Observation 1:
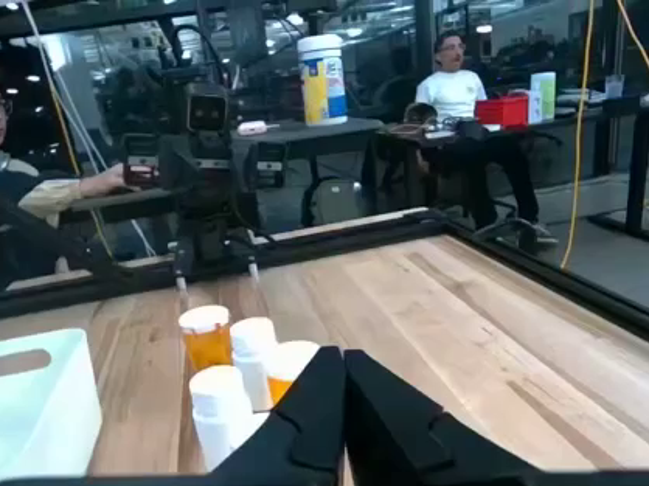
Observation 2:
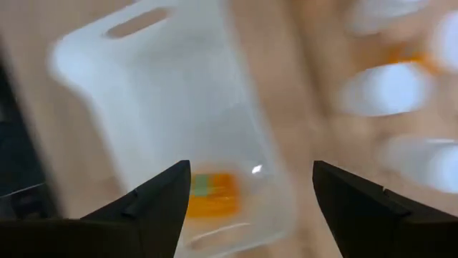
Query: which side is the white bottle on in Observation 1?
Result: left
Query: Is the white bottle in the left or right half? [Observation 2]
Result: right
